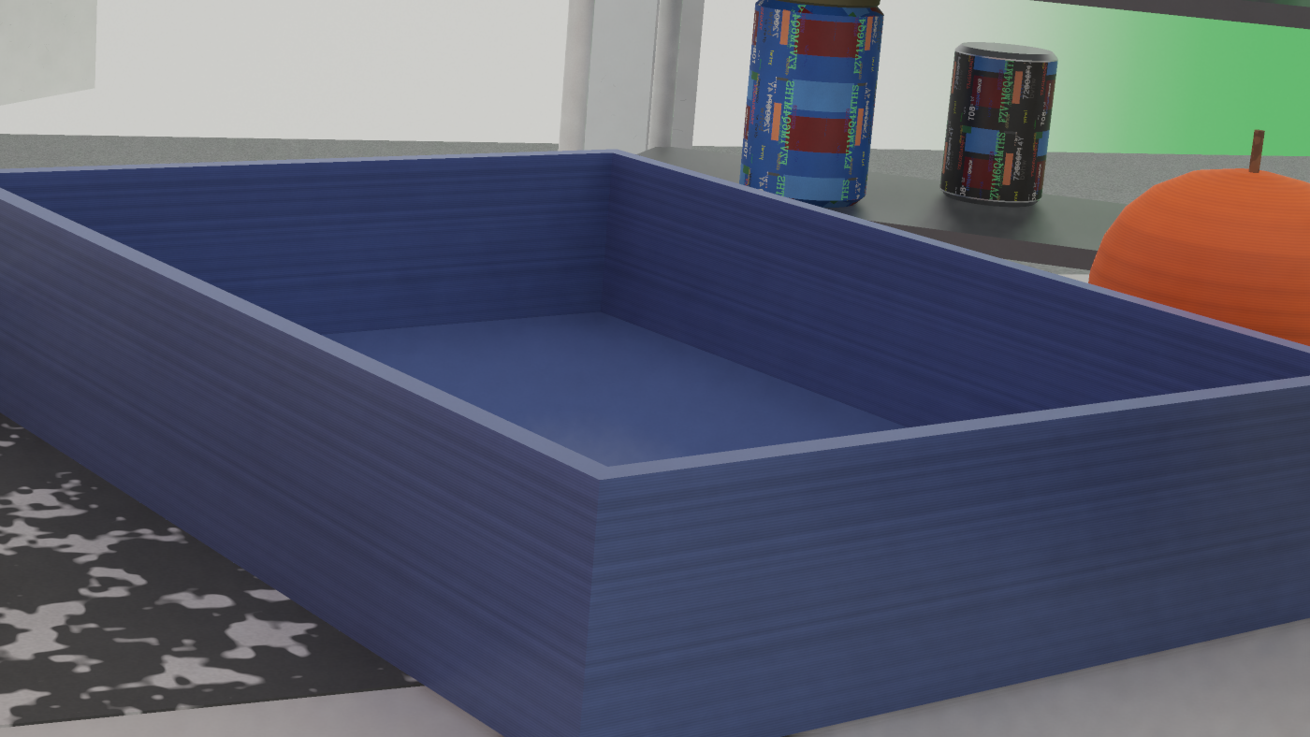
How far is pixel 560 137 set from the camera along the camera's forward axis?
167.3 centimetres

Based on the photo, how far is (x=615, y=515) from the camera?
353 mm

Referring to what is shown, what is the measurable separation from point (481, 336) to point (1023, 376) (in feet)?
0.508

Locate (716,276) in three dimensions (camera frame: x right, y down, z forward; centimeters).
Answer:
(1.6, -2.4, 62.2)

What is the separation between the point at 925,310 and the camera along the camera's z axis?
56.1 centimetres

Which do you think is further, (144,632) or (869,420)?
(869,420)

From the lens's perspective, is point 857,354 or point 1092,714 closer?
point 1092,714

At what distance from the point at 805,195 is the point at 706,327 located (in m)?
1.033

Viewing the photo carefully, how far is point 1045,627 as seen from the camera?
1.370 ft

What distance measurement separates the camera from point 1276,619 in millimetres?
458

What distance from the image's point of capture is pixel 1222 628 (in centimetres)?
44.8

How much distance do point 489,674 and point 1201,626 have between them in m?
0.143

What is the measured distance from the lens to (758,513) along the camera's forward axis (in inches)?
14.56

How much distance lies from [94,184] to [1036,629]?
26.3 centimetres

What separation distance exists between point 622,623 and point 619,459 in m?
0.165

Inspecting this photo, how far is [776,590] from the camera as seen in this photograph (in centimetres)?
37.6

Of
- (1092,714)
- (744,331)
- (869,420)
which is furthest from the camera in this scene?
(744,331)

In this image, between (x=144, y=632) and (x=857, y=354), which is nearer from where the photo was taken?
(x=144, y=632)

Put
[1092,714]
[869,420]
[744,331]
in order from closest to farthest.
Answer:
1. [1092,714]
2. [869,420]
3. [744,331]

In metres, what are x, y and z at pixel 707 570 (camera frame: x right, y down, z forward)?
(0.008, 0.031, 0.366)

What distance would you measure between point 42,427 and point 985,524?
21.6 cm

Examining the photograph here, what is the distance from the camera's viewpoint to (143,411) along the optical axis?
0.471 meters

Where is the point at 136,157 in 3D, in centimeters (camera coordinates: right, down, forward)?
(-102.5, -41.7, 475.4)
